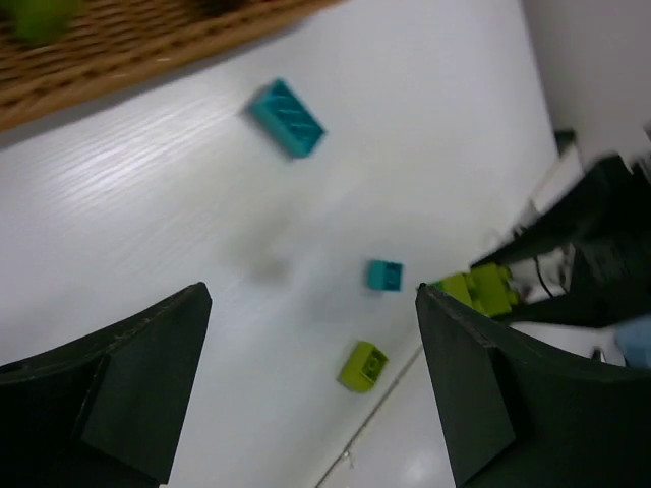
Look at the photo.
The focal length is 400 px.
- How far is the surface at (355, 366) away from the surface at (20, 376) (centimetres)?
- roughly 36.1 centimetres
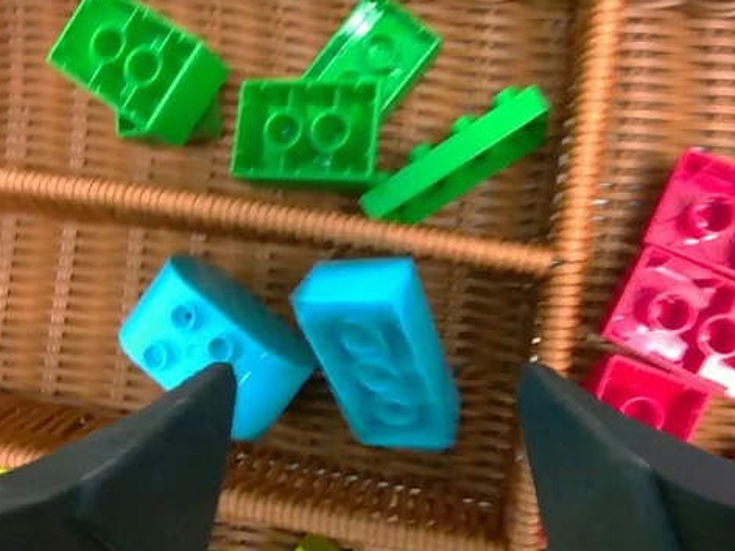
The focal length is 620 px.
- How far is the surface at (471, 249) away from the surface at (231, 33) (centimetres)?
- roughly 13.7 centimetres
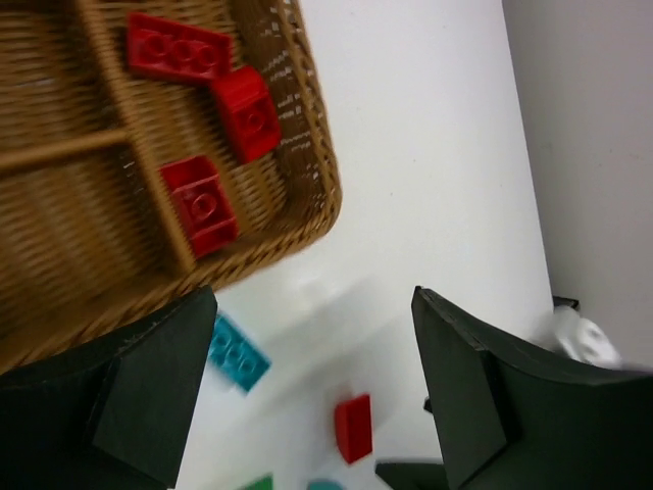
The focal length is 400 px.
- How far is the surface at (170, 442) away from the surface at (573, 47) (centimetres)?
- roughly 62.6 centimetres
